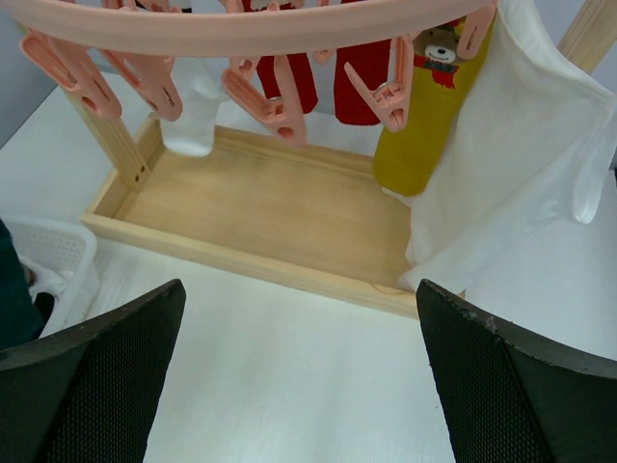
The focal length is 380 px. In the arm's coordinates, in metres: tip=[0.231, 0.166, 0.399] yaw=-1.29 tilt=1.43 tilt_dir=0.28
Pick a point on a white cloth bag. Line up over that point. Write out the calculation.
White cloth bag: pixel (527, 154)
Spot straight below the gripper: (305, 413)
Offset right in the image ≈ 0.172 m
Offset up in the image ≈ 0.141 m
Image right, in the arm's axes = (cos(yaw), sin(yaw)) = (cos(-1.29), sin(-1.29)) = (0.277, -0.961)
Image up, in the arm's axes = (-sin(yaw), cos(yaw)) = (0.961, 0.277)
Move = offset right × image right + offset up × image up = 0.172 × (0.277, -0.961) + 0.141 × (0.961, 0.277) = (0.183, -0.126) m
Goal = tip + move = (0.231, 0.166) + (0.183, -0.126) = (0.414, 0.040) m
Distance to move = √(0.183² + (-0.126)²) = 0.222 m
Lined up already (within 0.02 m)? 0.222 ≥ 0.02, so no
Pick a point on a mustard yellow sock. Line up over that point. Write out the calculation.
Mustard yellow sock: pixel (408, 154)
Spot straight below the gripper: (305, 413)
Offset right in the image ≈ 0.135 m
Offset up in the image ≈ 0.289 m
Image right, in the arm's axes = (cos(yaw), sin(yaw)) = (cos(-1.29), sin(-1.29)) = (0.277, -0.961)
Image up, in the arm's axes = (-sin(yaw), cos(yaw)) = (0.961, 0.277)
Move = offset right × image right + offset up × image up = 0.135 × (0.277, -0.961) + 0.289 × (0.961, 0.277) = (0.315, -0.050) m
Goal = tip + move = (0.231, 0.166) + (0.315, -0.050) = (0.546, 0.116) m
Distance to move = √(0.315² + (-0.050)²) = 0.319 m
Lined up already (within 0.02 m)? 0.319 ≥ 0.02, so no
